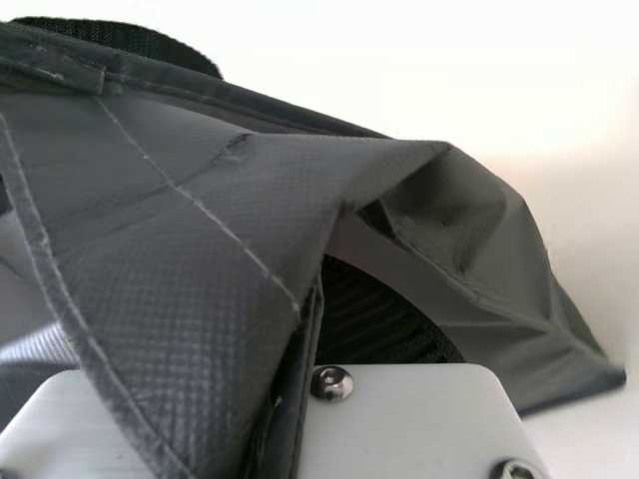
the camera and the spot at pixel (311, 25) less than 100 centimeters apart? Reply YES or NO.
YES
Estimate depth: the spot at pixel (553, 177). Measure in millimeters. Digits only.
436
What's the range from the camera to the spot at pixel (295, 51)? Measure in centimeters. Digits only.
59.5
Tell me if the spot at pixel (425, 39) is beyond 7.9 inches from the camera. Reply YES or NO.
YES
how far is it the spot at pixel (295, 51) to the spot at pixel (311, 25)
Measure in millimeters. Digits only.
58
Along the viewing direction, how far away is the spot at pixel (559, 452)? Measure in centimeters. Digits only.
28.4
